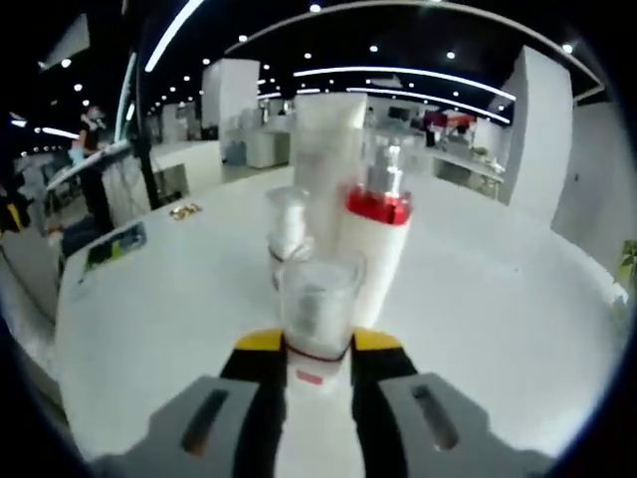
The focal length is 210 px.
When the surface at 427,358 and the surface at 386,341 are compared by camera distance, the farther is the surface at 427,358.
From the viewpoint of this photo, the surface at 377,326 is 0.19 meters away.
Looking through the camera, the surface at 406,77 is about 3.39 meters away.
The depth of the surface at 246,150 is 3.39 meters.
